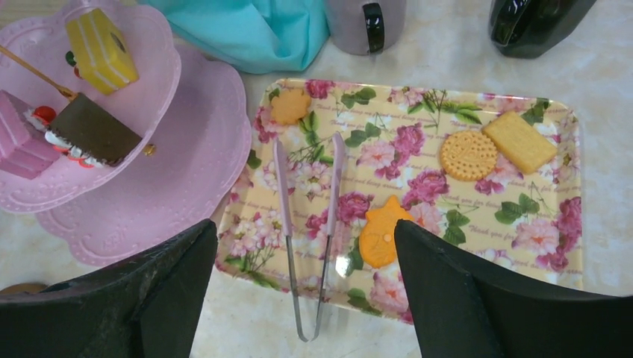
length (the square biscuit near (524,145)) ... 2.2 in
